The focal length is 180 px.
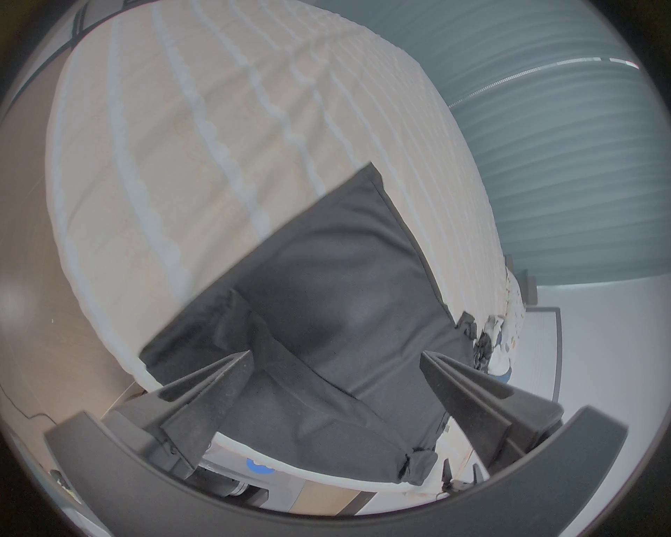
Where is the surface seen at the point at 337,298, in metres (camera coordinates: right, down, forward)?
(0.002, 0.029, 0.178)

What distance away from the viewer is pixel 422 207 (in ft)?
1.002

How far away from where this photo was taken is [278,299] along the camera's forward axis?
14.4 centimetres

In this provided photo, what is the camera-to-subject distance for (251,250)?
138 millimetres

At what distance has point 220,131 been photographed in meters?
0.123

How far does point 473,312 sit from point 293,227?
0.572 m

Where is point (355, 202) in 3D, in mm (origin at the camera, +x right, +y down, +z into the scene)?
(23, -76, 201)

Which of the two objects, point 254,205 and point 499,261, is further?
point 499,261

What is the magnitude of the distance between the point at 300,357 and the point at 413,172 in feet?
1.159

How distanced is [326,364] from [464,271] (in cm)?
44.3

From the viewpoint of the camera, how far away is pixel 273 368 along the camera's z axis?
13.6cm

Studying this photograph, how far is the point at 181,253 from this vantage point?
0.108 meters

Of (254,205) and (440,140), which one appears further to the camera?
(440,140)

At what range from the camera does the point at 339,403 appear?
0.552 ft

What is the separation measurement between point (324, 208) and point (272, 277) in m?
0.088

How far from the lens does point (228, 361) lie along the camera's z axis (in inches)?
3.00

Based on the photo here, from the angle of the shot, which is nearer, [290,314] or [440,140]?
[290,314]

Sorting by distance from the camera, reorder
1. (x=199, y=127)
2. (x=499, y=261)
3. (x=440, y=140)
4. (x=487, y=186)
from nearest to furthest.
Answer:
(x=199, y=127)
(x=440, y=140)
(x=499, y=261)
(x=487, y=186)

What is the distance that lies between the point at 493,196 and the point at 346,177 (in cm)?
157.4

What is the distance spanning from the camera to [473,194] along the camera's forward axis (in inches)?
23.96

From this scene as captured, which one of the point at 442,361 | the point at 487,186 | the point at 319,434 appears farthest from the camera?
the point at 487,186

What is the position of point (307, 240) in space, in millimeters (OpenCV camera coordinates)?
(-26, -26, 165)

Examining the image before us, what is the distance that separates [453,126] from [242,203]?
1.094 meters
